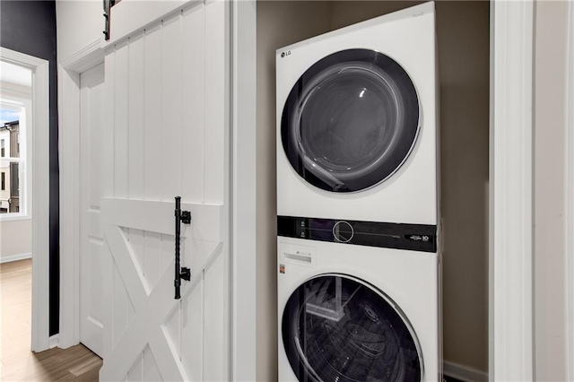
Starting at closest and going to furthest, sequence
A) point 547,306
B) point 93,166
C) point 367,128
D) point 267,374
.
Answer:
point 547,306 → point 367,128 → point 267,374 → point 93,166

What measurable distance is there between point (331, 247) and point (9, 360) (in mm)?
2380

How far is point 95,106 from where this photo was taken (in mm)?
2066

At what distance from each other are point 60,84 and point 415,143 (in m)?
2.46

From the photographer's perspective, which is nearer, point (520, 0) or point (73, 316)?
point (520, 0)

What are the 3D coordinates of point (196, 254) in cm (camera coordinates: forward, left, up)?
(121, 38, -27)

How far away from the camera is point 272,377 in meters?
1.35

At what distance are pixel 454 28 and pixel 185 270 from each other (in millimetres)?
1947

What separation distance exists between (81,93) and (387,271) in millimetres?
2446

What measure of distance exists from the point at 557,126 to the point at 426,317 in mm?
669

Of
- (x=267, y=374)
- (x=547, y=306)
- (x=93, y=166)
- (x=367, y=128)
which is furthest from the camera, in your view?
(x=93, y=166)

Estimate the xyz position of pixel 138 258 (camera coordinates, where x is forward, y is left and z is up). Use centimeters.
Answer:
(149, 77, -35)

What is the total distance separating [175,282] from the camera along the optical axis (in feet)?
4.00

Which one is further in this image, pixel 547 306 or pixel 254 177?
pixel 254 177

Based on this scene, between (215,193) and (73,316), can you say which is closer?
(215,193)

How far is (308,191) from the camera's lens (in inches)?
47.1

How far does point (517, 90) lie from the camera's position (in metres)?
0.73

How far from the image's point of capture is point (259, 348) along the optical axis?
128 cm

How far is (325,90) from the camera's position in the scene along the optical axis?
1163 mm

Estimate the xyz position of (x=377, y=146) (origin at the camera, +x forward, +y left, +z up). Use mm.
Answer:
(1062, -333, 164)

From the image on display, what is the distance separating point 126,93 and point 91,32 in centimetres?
67

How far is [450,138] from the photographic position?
1.70m

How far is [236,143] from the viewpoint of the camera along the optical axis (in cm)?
115
